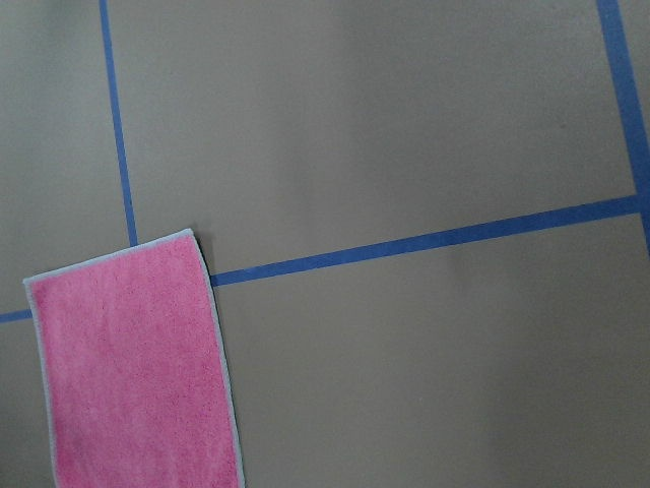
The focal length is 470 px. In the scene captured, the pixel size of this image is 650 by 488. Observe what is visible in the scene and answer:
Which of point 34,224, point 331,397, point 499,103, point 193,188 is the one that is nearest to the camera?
point 499,103

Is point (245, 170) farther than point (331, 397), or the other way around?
point (245, 170)

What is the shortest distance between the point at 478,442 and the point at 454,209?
0.487 feet

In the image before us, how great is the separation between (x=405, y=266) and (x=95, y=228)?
1.040ft

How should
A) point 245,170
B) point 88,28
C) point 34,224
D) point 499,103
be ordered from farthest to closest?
point 34,224, point 88,28, point 245,170, point 499,103

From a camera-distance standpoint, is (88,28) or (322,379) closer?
(322,379)

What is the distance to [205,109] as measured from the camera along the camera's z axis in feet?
1.307

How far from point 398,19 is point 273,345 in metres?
0.254

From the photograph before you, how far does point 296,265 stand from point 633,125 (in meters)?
0.232

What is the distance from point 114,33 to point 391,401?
41.8cm

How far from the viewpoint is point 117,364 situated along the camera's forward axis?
1.458 feet

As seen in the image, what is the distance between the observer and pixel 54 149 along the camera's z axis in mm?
492

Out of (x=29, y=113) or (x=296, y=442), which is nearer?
(x=296, y=442)

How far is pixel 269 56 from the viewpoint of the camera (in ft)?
1.210

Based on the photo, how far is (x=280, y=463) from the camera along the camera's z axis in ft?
1.190

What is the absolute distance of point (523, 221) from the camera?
0.933 ft

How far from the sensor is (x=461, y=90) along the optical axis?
301mm

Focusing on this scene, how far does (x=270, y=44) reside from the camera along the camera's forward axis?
0.368m

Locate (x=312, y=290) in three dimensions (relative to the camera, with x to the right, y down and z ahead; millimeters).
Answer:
(-10, 36, 351)

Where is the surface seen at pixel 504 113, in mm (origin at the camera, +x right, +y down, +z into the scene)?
(111, -80, 290)

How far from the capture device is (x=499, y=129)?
0.291 m

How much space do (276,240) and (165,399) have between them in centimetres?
18.2

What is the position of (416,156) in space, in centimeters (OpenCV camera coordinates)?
(6.2, -5.8, 31.5)
